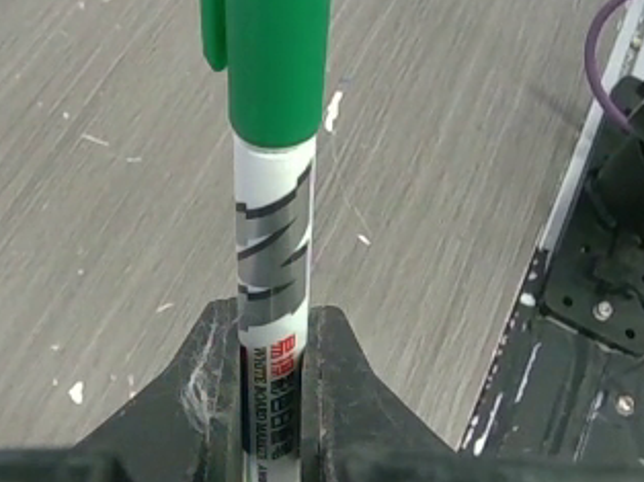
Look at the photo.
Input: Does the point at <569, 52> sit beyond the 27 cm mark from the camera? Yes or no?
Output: yes
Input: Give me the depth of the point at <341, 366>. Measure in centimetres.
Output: 11.0 cm
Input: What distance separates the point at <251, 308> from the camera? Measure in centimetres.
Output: 10.9 cm
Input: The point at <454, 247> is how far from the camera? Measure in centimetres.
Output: 49.0 cm
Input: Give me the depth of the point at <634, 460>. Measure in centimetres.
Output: 45.0 cm
